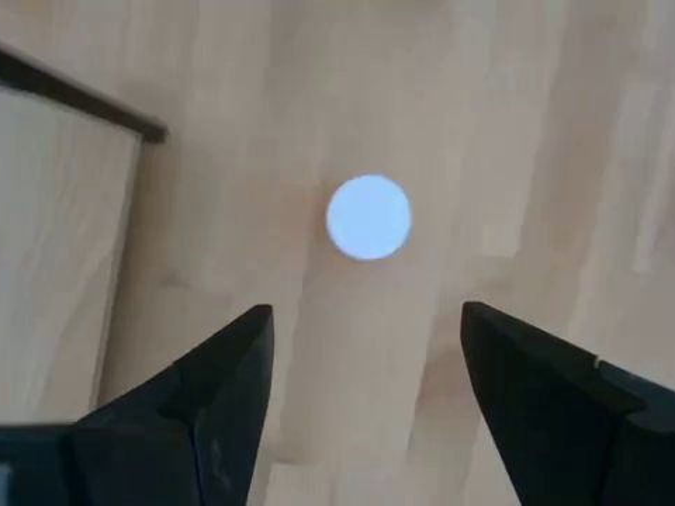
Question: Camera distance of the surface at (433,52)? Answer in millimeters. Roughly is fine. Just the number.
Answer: 297

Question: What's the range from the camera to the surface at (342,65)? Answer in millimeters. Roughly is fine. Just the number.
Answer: 295

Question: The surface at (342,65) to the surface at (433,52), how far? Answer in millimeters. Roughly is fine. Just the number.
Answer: 60

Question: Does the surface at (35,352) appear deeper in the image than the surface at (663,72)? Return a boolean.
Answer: false

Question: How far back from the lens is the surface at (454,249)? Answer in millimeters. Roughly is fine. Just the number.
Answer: 312

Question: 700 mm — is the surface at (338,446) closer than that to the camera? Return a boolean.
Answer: true

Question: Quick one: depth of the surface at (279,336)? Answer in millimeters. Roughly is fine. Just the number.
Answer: 312

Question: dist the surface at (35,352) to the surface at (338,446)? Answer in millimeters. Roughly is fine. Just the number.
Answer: 205

